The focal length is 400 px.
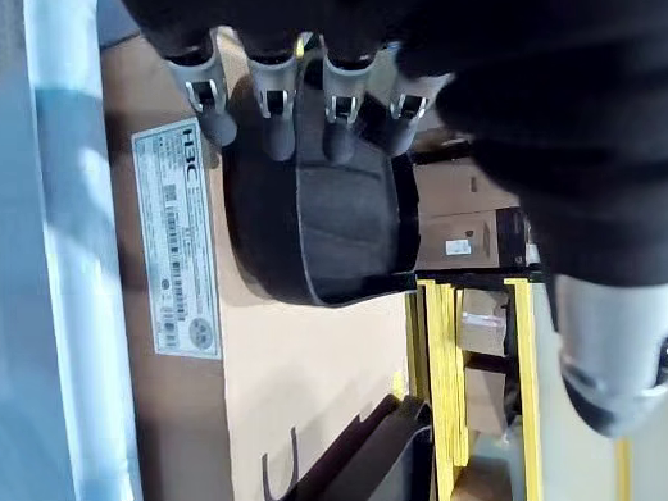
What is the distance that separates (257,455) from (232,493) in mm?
24

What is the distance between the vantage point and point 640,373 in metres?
0.107

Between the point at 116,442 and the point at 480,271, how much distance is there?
1.538m

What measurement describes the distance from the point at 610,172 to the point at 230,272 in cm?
18.0

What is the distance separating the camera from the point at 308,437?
0.284m

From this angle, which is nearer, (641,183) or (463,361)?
(641,183)

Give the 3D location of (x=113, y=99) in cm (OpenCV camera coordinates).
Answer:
(-12.5, -8.6, 21.9)

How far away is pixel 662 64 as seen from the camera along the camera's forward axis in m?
0.059

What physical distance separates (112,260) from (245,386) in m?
0.105

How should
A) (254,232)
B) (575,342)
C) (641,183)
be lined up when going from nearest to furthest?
(641,183) < (575,342) < (254,232)

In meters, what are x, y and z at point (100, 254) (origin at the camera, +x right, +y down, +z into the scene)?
(-0.131, 0.002, 0.216)

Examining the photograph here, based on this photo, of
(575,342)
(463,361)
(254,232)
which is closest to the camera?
(575,342)

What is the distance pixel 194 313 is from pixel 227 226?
5.1cm

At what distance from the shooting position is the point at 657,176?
6.5cm

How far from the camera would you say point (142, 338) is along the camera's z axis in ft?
0.746

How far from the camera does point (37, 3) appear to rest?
198 mm

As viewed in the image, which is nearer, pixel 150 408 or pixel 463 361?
pixel 150 408

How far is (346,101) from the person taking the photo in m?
0.167

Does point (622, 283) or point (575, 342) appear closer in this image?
point (622, 283)

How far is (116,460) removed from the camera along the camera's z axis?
0.219 meters

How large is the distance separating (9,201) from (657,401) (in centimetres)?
35.4

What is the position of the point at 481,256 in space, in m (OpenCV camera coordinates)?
(0.580, 0.026, 1.602)

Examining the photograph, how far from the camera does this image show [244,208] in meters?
0.202
